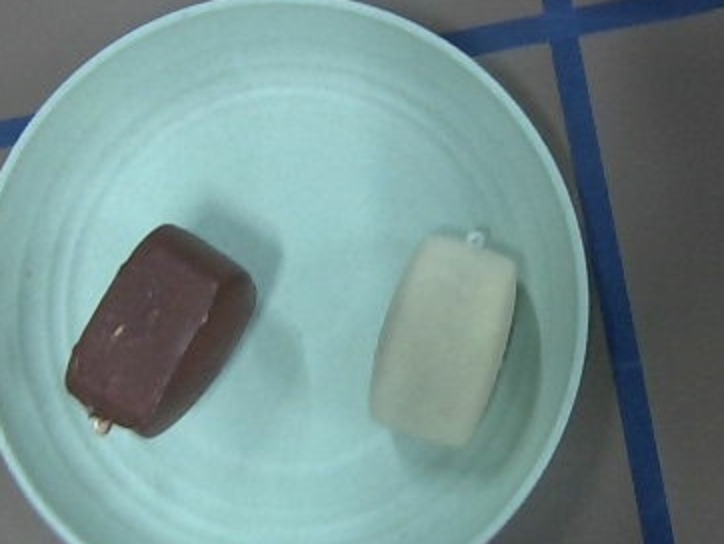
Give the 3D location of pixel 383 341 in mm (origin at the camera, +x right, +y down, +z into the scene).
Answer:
(7, 22, 298)

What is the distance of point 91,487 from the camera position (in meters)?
0.312

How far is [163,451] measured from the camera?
31.8 cm

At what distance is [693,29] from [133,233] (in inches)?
7.97

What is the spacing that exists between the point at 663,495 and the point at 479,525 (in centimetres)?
6.3

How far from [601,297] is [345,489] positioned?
107 mm

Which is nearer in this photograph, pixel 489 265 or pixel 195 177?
pixel 489 265

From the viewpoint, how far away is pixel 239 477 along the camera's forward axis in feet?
1.030

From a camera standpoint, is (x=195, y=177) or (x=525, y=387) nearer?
(x=525, y=387)

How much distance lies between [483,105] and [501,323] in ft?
0.229

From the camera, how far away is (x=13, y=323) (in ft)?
1.031

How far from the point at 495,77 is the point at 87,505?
7.79 inches

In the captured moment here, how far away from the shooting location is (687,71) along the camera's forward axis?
308 millimetres

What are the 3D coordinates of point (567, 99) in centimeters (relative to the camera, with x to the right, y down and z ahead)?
(7.0, -5.9, 31.2)

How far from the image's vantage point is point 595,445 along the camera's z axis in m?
0.303

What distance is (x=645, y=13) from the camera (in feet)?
1.020

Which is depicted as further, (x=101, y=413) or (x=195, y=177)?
(x=195, y=177)

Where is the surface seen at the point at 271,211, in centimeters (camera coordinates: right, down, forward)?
(-3.1, -2.1, 31.9)

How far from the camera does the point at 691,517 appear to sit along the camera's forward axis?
0.975 ft

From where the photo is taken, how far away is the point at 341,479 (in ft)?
1.015

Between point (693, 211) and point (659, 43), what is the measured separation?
5.8 cm
